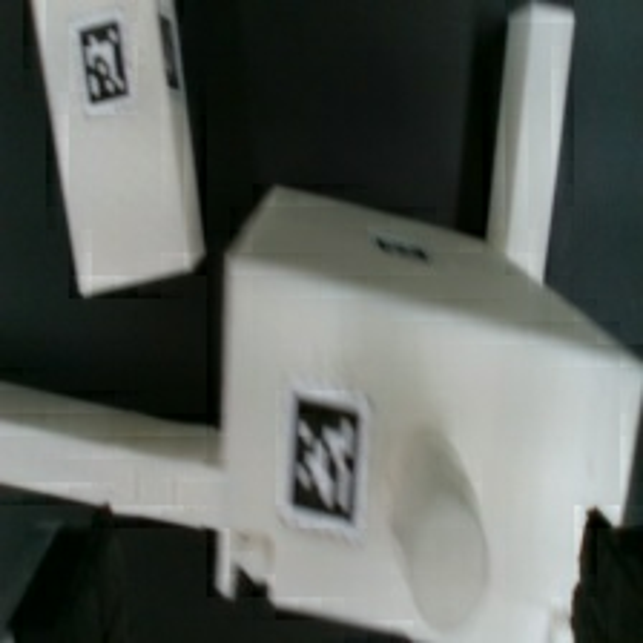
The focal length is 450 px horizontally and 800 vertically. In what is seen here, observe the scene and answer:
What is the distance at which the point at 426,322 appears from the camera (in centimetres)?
13.1

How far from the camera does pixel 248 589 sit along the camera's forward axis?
289mm

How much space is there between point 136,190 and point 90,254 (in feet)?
0.100

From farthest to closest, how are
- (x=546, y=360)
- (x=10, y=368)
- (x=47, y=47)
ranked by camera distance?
(x=10, y=368), (x=47, y=47), (x=546, y=360)

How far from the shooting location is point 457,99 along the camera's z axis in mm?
252

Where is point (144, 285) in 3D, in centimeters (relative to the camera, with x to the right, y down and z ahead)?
(-10.5, -1.0, 26.4)

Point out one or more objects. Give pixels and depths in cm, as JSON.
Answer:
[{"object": "cabinet", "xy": [403, 345], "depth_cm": 13.1}]

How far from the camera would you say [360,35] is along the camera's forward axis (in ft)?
0.811

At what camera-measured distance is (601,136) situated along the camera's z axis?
255 millimetres

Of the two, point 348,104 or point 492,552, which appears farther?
point 348,104

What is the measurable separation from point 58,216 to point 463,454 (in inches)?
9.27

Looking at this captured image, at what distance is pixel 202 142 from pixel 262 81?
0.039 m

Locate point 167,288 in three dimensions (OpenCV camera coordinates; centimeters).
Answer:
(-9.2, -0.9, 26.4)

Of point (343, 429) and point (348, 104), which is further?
point (348, 104)

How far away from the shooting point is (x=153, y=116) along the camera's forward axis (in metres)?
0.224

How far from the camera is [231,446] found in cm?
13.6

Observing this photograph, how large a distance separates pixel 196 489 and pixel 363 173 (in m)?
0.135

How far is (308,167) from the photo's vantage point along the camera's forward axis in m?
0.256
